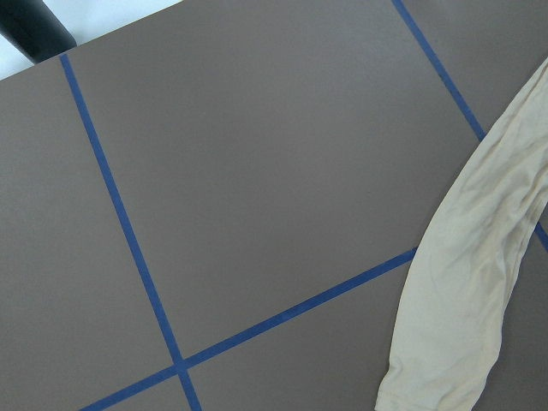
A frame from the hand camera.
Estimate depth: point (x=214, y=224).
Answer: 43.5 centimeters
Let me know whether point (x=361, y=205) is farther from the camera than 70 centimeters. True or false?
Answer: False
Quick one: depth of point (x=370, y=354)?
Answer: 40.0 centimeters
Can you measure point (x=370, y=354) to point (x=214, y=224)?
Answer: 21.0 centimeters
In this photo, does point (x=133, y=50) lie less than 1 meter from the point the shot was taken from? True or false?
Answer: True
